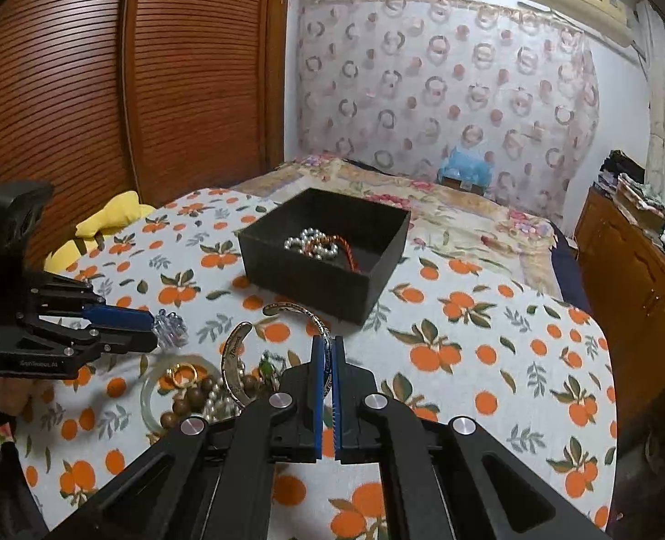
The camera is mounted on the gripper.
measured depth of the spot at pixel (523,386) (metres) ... 0.183
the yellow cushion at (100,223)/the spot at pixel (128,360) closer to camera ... spot at pixel (128,360)
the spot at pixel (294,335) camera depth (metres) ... 0.228
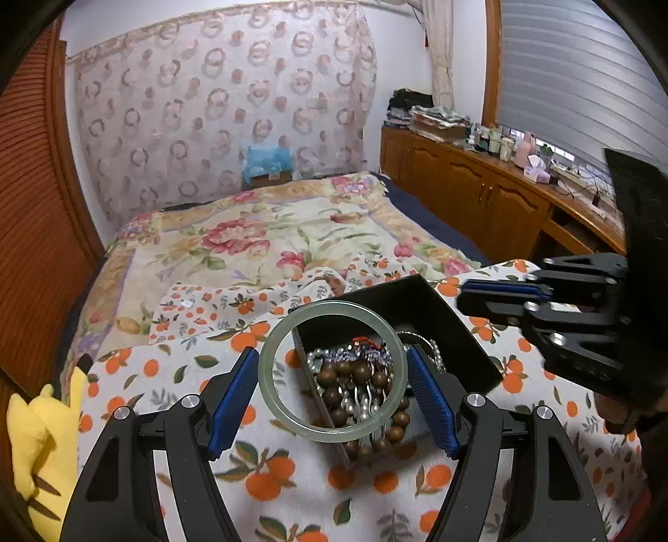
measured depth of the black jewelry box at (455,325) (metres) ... 0.197
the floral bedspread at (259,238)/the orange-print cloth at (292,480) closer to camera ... orange-print cloth
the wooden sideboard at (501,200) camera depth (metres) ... 1.113
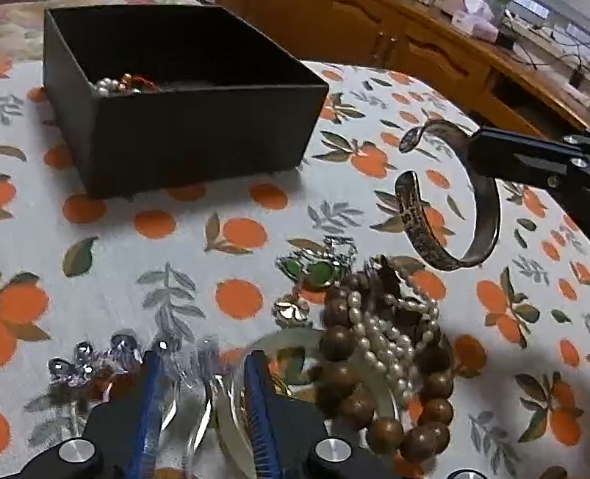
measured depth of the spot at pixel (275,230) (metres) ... 0.226
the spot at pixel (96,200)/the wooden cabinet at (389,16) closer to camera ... spot at pixel (96,200)
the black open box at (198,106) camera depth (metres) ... 0.193
